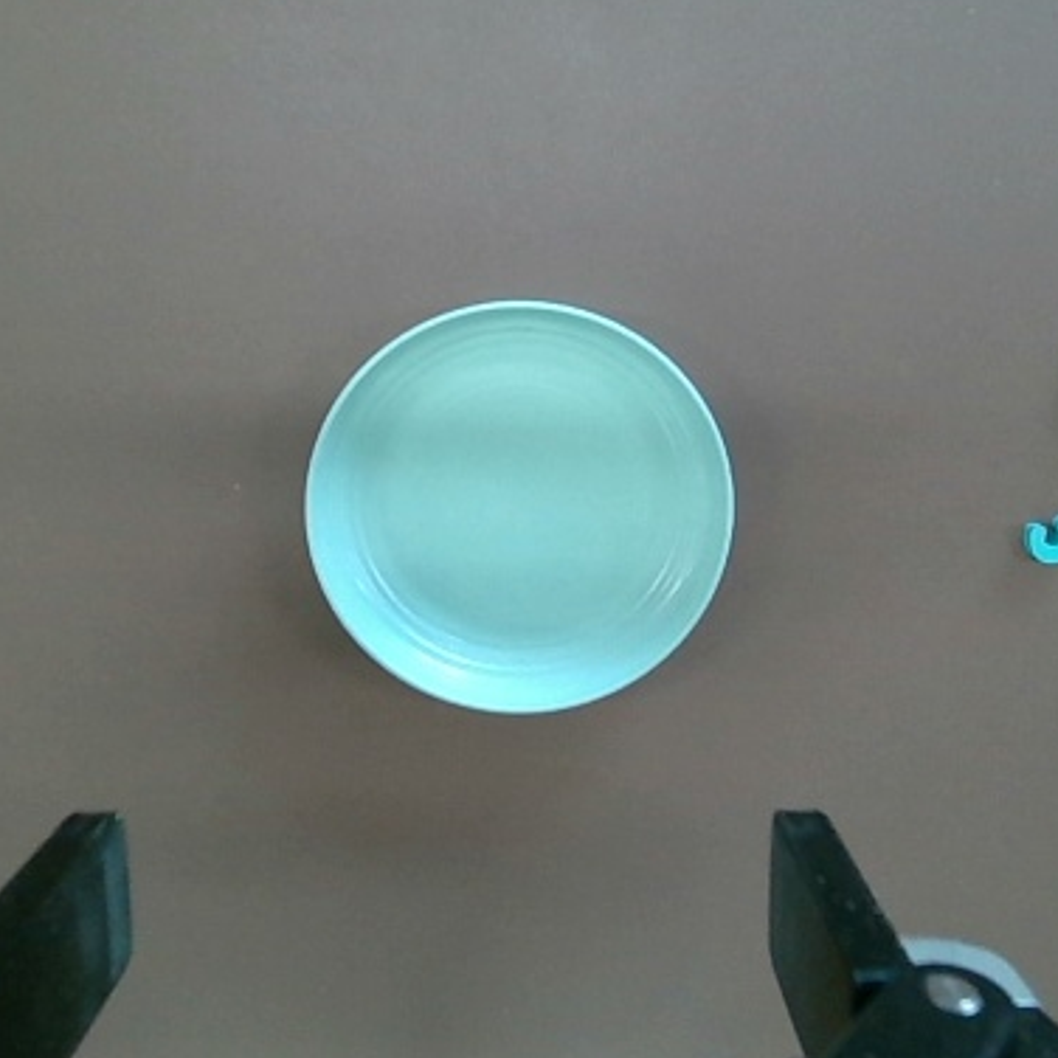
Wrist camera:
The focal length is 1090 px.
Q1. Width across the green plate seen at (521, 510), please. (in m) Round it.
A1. Somewhere near 0.20m.

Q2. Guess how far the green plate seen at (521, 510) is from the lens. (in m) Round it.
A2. It's 0.53m away.

